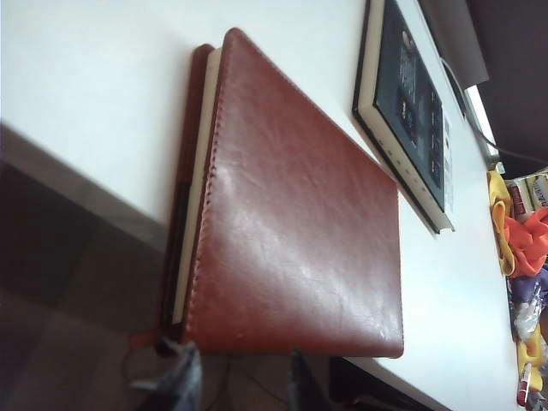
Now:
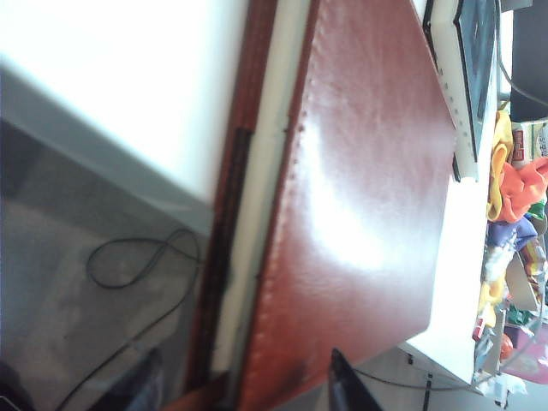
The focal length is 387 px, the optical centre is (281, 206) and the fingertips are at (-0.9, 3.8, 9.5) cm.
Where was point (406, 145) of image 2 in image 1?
[322, 190]
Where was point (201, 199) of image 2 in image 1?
[158, 222]
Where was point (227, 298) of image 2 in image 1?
[178, 281]
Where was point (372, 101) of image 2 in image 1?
[275, 160]
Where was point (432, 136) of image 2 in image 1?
[358, 186]
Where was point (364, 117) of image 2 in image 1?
[269, 168]
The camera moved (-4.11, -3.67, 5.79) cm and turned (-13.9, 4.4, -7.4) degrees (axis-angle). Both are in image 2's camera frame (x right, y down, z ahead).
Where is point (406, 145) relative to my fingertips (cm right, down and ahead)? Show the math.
In image 1: (322, 190)
Lens distortion: small
With the camera's turn undone = (322, 190) rotated by (13.9, -4.4, 7.4) degrees = (301, 97)
Shift in x = 301 - 406 = -105 px
Pixels from centre = 301 - 281 = 20 px
Depth = (focal length * move right - pixels from centre * move ahead) / shift = (387 * (-4.11) - 20 * 5.79) / (-105) = (-1590.57 - 115.8) / (-105) = -1706.37 / (-105) = 16.3 cm
Right of the camera = (x - centre x) * depth / focal length = (406 - 281) * 16.3 / 387 = 5.3 cm
Down from the camera = (y - centre y) * depth / focal length = (145 - 206) * 16.3 / 387 = -2.6 cm
From the fingertips = (right, down, depth) - fingertips = (5.3, -2.6, 16.3) - (-0.9, 3.8, 9.5) = (6.2, -6.4, 6.8) cm
Between the fingers? no
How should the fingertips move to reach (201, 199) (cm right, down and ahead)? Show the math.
In image 1: (158, 222)
Lens distortion: small
With the camera's turn undone = (158, 222) rotated by (13.9, -4.4, 7.4) degrees = (126, 107)
Shift in y = 107 - 199 = -92 px
Pixels from centre = 107 - 206 = -99 px
Depth = (focal length * move down - pixels from centre * move ahead) / shift = (387 * (-3.67) - (-99) * 5.79) / (-92) = (-1420.29 - (-573.21)) / (-92) = -847.08 / (-92) = 9.2 cm
Right of the camera = (x - centre x) * depth / focal length = (201 - 281) * 9.2 / 387 = -1.9 cm
Down from the camera = (y - centre y) * depth / focal length = (199 - 206) * 9.2 / 387 = -0.2 cm
From the fingertips = (right, down, depth) - fingertips = (-1.9, -0.2, 9.2) - (-0.9, 3.8, 9.5) = (-1.0, -4.0, -0.3) cm
Between the fingers? no
